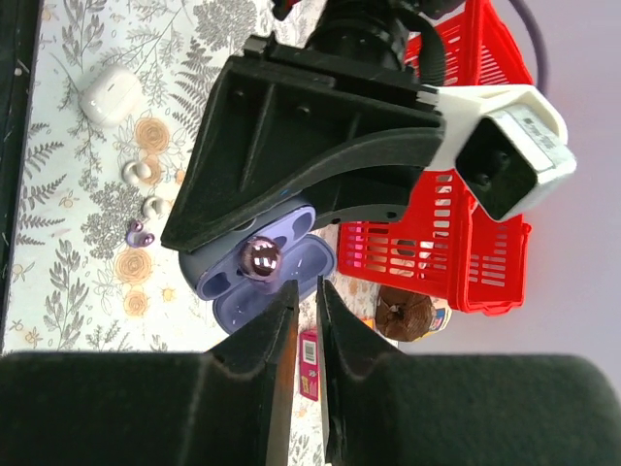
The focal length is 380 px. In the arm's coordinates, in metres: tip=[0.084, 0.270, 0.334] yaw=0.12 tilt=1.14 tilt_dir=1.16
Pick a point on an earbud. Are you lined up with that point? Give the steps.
Earbud: pixel (134, 172)
Where the gripper would land, going straight down: (252, 281)
Error right in the image ≈ 0.064 m (measured parallel to the ground, though from here the point appears left of the landing spot)
Error up in the image ≈ 0.097 m
Image right, in the arm's axes = (cos(yaw), sin(yaw)) = (cos(0.12), sin(0.12)) = (0.993, 0.120)
Image up, in the arm's axes = (-sin(yaw), cos(yaw)) = (-0.120, 0.993)
Move = error right × image right + error up × image up = 0.064 × (0.993, 0.120) + 0.097 × (-0.120, 0.993) = (0.052, 0.104) m
Target = tip + move = (0.084, 0.270) + (0.052, 0.104) = (0.136, 0.374) m
Length of the move = √(0.052² + 0.104²) = 0.116 m
Lined up (within 0.02 m)? 0.116 ≥ 0.02, so no
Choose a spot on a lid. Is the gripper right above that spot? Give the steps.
Lid: pixel (309, 259)
Where the gripper would land, going straight down: (252, 281)
Error right in the image ≈ 0.026 m
Error up in the image ≈ 0.009 m
Image right, in the arm's axes = (cos(yaw), sin(yaw)) = (cos(0.12), sin(0.12)) = (0.993, 0.120)
Image up, in the arm's axes = (-sin(yaw), cos(yaw)) = (-0.120, 0.993)
Move = error right × image right + error up × image up = 0.026 × (0.993, 0.120) + 0.009 × (-0.120, 0.993) = (0.025, 0.012) m
Target = tip + move = (0.084, 0.270) + (0.025, 0.012) = (0.109, 0.282) m
Length of the move = √(0.025² + 0.012²) = 0.028 m
Lined up (within 0.02 m)? 0.028 ≥ 0.02, so no
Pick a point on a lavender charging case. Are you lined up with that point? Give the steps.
Lavender charging case: pixel (210, 269)
Where the gripper would land, going straight down: (252, 281)
Error right in the image ≈ -0.024 m
Error up in the image ≈ 0.007 m
Image right, in the arm's axes = (cos(yaw), sin(yaw)) = (cos(0.12), sin(0.12)) = (0.993, 0.120)
Image up, in the arm's axes = (-sin(yaw), cos(yaw)) = (-0.120, 0.993)
Move = error right × image right + error up × image up = -0.024 × (0.993, 0.120) + 0.007 × (-0.120, 0.993) = (-0.025, 0.004) m
Target = tip + move = (0.084, 0.270) + (-0.025, 0.004) = (0.059, 0.274) m
Length of the move = √((-0.025)² + 0.004²) = 0.025 m
Lined up (within 0.02 m)? 0.025 ≥ 0.02, so no
